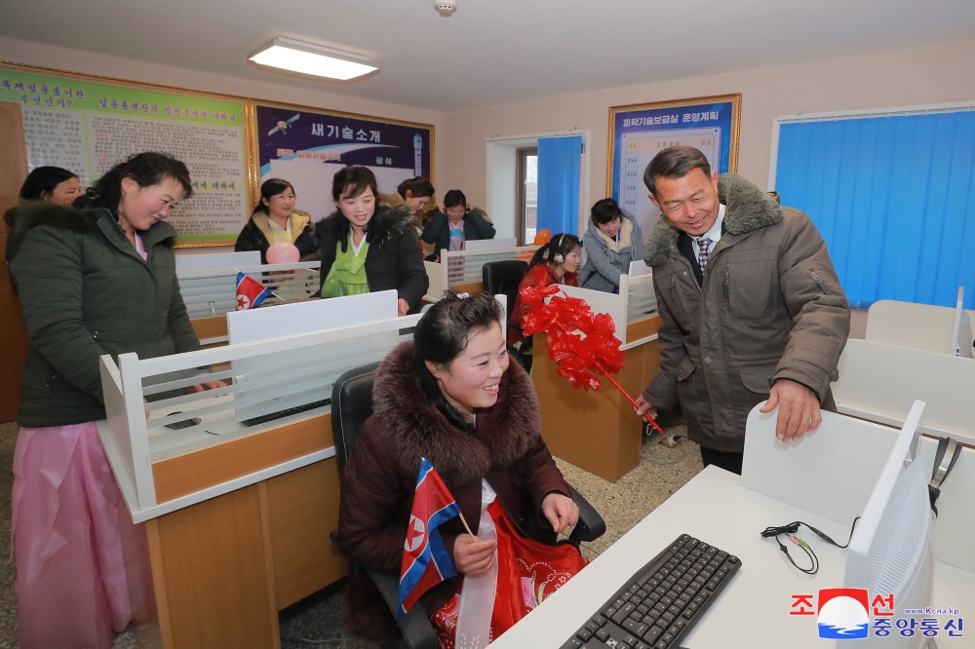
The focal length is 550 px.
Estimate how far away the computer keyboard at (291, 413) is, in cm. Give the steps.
Opposite edges: (243, 424), (331, 401)
Real size ≈ 26.3 cm
Size in the image = √((331 − 243)² + (424 − 401)²) = 91 px
Depth = focal length × real size / size in the image = 550 × 26.3 / 91 = 159.0 cm
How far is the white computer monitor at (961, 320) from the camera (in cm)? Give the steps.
Opposite edges: (962, 286), (962, 356)
Real size ≈ 33.0 cm
Size in the image = 356 − 286 = 70 px
Depth = focal length × real size / size in the image = 550 × 33.0 / 70 = 259.3 cm
